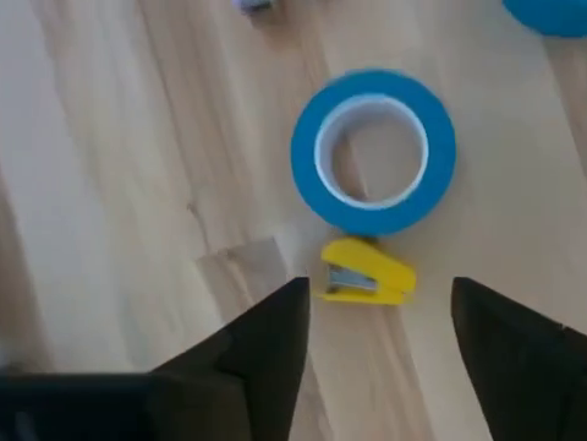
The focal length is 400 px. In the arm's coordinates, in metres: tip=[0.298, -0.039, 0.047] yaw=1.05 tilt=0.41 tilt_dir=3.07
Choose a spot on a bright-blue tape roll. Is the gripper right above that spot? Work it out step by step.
Bright-blue tape roll: pixel (373, 92)
Where the gripper would land: (395, 275)
Error right in the image ≈ -0.007 m
Error up in the image ≈ 0.068 m
Image right, in the arm's axes = (cos(yaw), sin(yaw)) = (cos(1.05), sin(1.05)) = (0.498, 0.867)
Image up, in the arm's axes = (-sin(yaw), cos(yaw)) = (-0.867, 0.498)
Move = error right × image right + error up × image up = -0.007 × (0.498, 0.867) + 0.068 × (-0.867, 0.498) = (-0.062, 0.028) m
Target = tip + move = (0.298, -0.039) + (-0.062, 0.028) = (0.236, -0.011) m
Length of the move = √((-0.062)² + 0.028²) = 0.068 m
Lined up (within 0.02 m)? 0.068 ≥ 0.02, so no
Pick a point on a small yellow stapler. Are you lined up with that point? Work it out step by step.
Small yellow stapler: pixel (371, 279)
Where the gripper would land: (395, 275)
Error right in the image ≈ -0.009 m
Error up in the image ≈ -0.002 m
Image right, in the arm's axes = (cos(yaw), sin(yaw)) = (cos(1.05), sin(1.05)) = (0.498, 0.867)
Image up, in the arm's axes = (-sin(yaw), cos(yaw)) = (-0.867, 0.498)
Move = error right × image right + error up × image up = -0.009 × (0.498, 0.867) + (-0.002) × (-0.867, 0.498) = (-0.003, -0.009) m
Target = tip + move = (0.298, -0.039) + (-0.003, -0.009) = (0.295, -0.048) m
Length of the move = √((-0.003)² + (-0.009)²) = 0.009 m
Lined up (within 0.02 m)? 0.009 < 0.02, so yes
